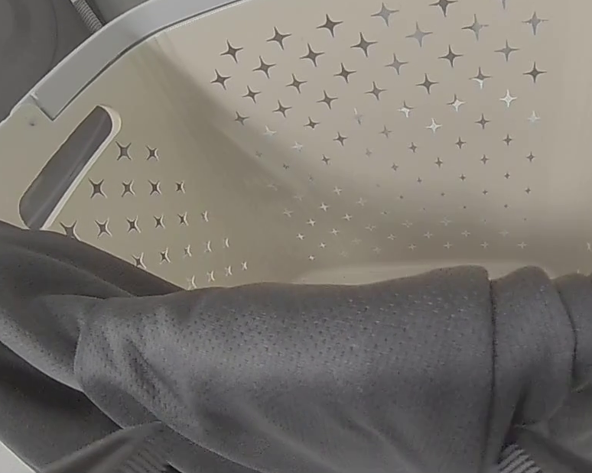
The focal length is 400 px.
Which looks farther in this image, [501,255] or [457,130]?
[501,255]

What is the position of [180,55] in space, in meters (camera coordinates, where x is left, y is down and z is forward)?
(0.094, -0.145, 0.298)

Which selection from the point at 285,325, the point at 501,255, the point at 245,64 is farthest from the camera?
the point at 501,255

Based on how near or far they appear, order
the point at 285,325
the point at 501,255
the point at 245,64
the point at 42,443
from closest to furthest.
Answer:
the point at 285,325 → the point at 42,443 → the point at 245,64 → the point at 501,255

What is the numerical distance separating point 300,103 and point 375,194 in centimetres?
11.9

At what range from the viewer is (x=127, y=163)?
0.29 meters

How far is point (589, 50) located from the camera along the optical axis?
0.20 meters

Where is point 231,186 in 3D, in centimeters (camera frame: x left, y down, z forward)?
(6.2, -4.8, 37.9)

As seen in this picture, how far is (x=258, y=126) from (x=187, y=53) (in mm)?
87

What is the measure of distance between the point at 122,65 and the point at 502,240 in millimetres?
383

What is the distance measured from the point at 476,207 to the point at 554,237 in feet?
0.27

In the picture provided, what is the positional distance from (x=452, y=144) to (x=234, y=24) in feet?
0.66

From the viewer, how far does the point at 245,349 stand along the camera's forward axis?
3.58 inches

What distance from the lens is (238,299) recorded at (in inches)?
3.89

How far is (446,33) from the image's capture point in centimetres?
24.4

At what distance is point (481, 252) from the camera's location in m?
0.40

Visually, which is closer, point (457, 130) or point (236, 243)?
point (457, 130)

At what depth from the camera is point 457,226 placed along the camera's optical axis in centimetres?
38.5

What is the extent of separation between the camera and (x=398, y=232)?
415mm

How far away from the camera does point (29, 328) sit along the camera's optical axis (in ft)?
0.34

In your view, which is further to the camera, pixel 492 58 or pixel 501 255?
pixel 501 255

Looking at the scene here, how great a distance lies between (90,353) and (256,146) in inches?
11.18

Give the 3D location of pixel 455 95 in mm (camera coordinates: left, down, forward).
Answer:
(-121, -108, 278)
